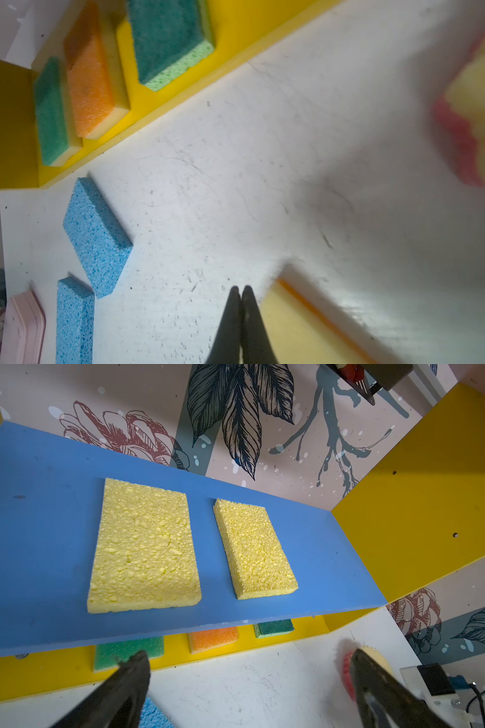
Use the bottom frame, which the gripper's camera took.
<question>Is 22 cm more than the distance from the fingertips to the blue board at column 22, row 553?</question>
<answer>Yes</answer>
